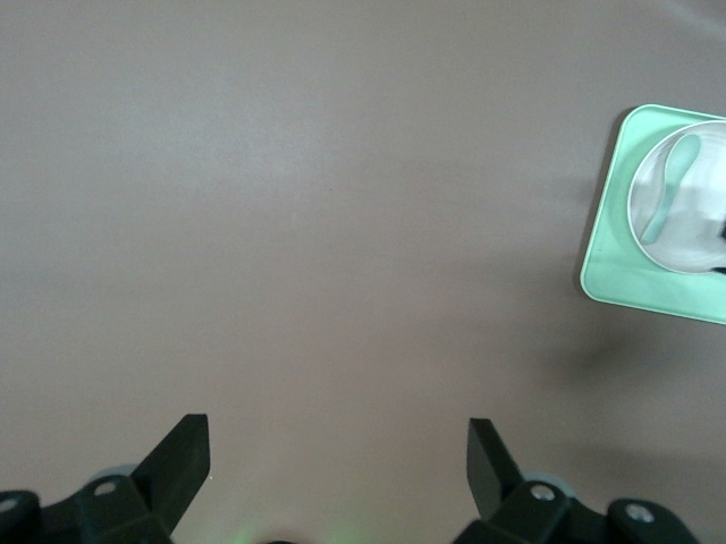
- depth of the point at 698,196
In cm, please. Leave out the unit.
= 57.9
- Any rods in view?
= No.
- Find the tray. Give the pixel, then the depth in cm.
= 636,273, 60.7 centimeters
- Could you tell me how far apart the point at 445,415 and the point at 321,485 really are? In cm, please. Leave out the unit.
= 22.3
